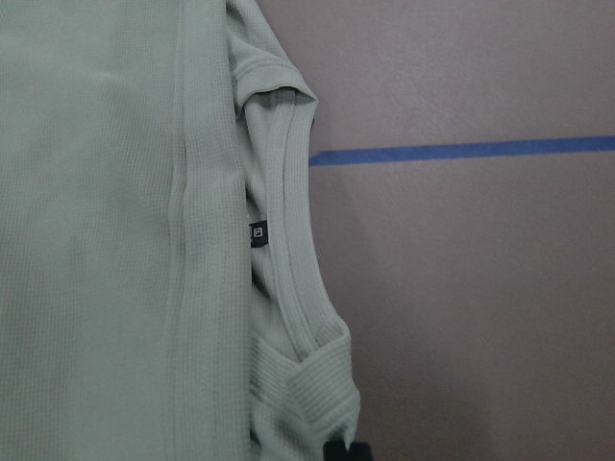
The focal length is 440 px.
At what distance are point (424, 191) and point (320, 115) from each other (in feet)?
0.265

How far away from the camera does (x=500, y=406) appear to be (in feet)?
0.748

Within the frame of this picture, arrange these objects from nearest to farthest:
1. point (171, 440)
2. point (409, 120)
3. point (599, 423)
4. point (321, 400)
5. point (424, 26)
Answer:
point (321, 400)
point (171, 440)
point (599, 423)
point (409, 120)
point (424, 26)

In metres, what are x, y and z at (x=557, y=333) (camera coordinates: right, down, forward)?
(0.134, 0.056, 0.238)

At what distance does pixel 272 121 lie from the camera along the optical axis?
0.822ft

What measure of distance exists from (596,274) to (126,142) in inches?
11.01

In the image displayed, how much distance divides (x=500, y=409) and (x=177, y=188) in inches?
8.22

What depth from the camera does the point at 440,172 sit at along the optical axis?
0.888 ft

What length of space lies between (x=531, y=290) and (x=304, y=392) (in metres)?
0.149

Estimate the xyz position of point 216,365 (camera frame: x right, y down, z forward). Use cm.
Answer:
(-4.1, 6.1, 19.8)

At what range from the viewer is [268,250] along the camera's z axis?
22.3 centimetres

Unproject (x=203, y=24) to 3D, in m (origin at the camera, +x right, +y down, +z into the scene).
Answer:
(-0.066, -0.129, 0.279)

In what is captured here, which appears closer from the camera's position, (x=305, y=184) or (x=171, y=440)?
(x=171, y=440)

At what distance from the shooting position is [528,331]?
23.9cm

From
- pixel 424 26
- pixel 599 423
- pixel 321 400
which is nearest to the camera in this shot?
pixel 321 400

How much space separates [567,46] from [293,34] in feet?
0.605

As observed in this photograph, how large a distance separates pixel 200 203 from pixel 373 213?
9.9 cm

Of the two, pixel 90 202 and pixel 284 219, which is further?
pixel 90 202

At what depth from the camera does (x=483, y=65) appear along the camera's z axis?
29.3 cm

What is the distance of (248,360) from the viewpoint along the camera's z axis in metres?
0.194

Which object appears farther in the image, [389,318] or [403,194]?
[403,194]

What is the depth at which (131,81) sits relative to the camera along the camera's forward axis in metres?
0.280

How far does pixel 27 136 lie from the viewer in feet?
0.895
